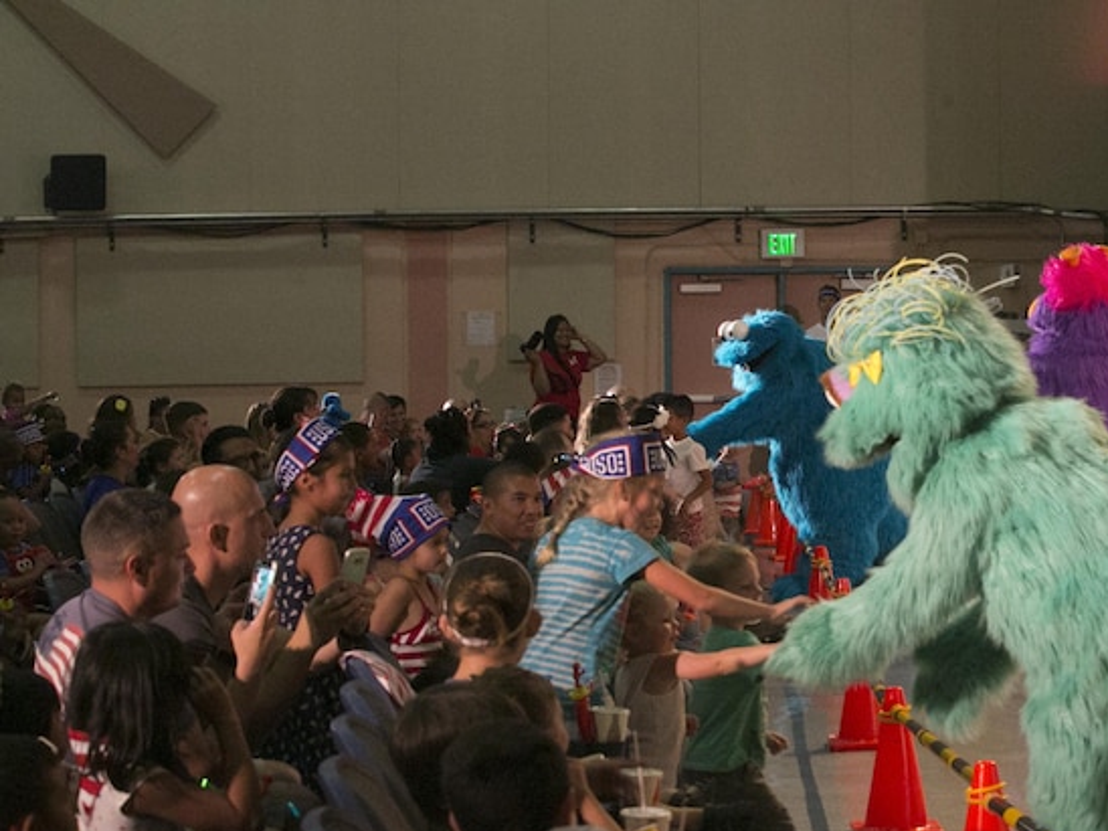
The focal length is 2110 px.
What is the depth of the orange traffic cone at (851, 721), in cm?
810.2
